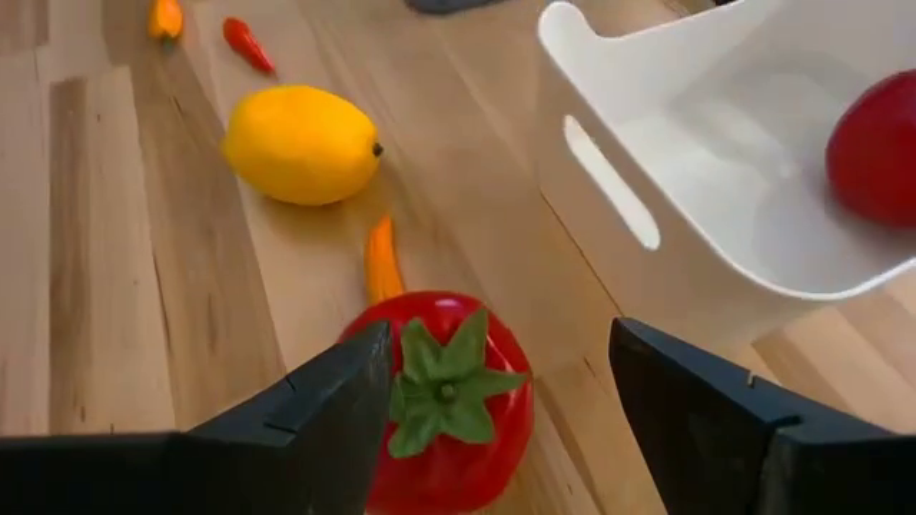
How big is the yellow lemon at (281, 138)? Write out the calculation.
True span ≈ 6.6 cm
Opposite edges: (229, 121), (375, 170)
Span in the image = √((375 − 229)² + (170 − 121)²) = 154 px
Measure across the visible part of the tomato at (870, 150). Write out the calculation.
True span ≈ 5.4 cm
Opposite edges: (870, 87), (870, 219)
Span in the image = 219 − 87 = 132 px
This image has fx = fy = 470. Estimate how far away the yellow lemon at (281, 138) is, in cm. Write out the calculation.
Depth = focal length × true span / span in the image = 470 × 6.6 / 154 = 20.1 cm
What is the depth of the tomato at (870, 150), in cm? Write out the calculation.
Depth = focal length × true span / span in the image = 470 × 5.4 / 132 = 19.2 cm
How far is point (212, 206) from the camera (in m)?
0.227
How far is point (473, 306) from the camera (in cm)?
13.6
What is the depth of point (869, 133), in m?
0.183
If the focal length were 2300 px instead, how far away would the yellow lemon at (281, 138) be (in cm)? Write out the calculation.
Depth = focal length × true span / span in the image = 2300 × 6.6 / 154 = 98.6 cm
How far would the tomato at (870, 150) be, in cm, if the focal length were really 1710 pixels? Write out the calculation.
Depth = focal length × true span / span in the image = 1710 × 5.4 / 132 = 70.0 cm
